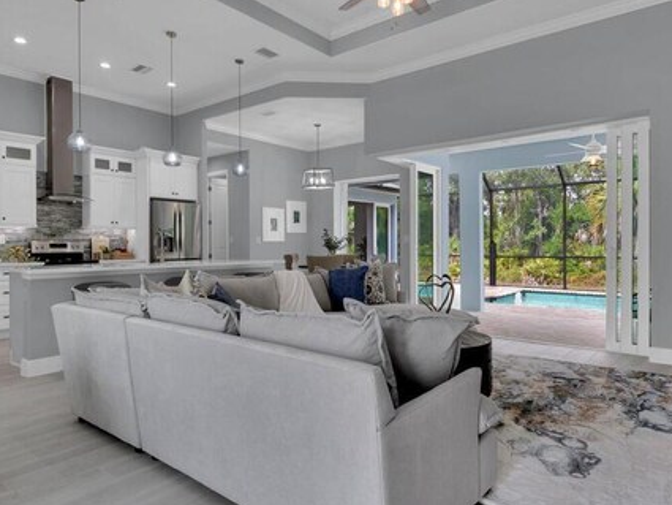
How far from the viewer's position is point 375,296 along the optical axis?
502 centimetres

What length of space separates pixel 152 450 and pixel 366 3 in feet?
15.1

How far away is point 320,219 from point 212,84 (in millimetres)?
3943

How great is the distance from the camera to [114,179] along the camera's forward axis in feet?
23.3

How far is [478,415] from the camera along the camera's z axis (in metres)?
2.01

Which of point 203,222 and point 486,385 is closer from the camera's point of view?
point 486,385

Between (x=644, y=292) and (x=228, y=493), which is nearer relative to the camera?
(x=228, y=493)

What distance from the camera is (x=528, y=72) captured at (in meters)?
5.07

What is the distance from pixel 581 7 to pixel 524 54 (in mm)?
664

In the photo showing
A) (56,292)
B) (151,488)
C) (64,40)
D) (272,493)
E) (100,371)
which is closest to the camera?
(272,493)

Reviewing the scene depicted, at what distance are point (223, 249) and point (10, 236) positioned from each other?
14.0ft

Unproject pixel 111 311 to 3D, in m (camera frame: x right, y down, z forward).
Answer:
(-1.32, 0.34, 2.77)

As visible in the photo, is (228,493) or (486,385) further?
(486,385)

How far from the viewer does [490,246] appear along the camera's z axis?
11469mm

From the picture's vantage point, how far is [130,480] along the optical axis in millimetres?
2321

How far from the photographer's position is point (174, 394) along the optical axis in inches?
87.5

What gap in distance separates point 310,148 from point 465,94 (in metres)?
4.99

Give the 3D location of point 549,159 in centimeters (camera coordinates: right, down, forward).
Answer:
(351, -155, 791)

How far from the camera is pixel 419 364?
189 centimetres

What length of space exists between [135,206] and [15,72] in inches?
92.1

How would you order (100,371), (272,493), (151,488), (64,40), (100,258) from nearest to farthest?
(272,493)
(151,488)
(100,371)
(64,40)
(100,258)

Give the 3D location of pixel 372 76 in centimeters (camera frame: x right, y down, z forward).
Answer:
(47, -232, 626)

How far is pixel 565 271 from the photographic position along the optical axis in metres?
10.6
